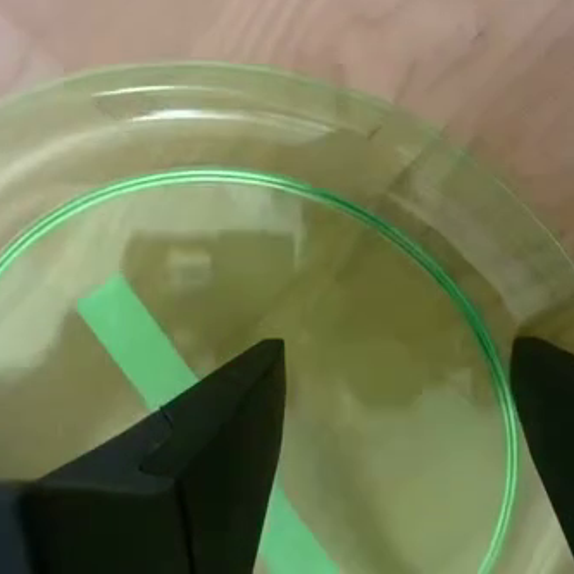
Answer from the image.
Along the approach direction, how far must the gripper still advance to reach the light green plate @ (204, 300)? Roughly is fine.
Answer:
2 cm
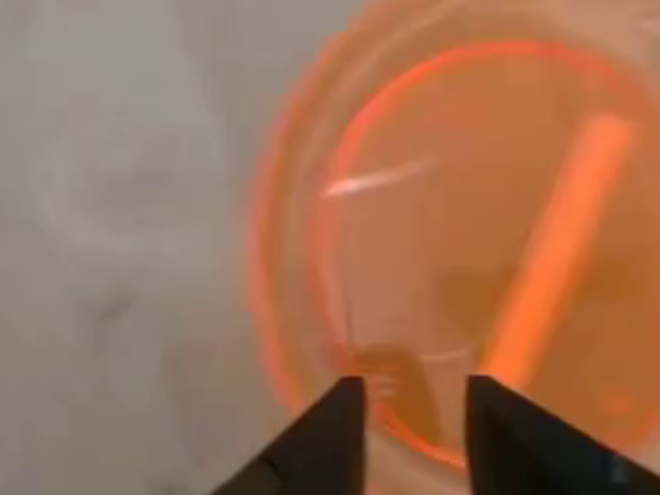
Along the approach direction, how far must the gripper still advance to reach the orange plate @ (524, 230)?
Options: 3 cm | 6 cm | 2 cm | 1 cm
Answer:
6 cm
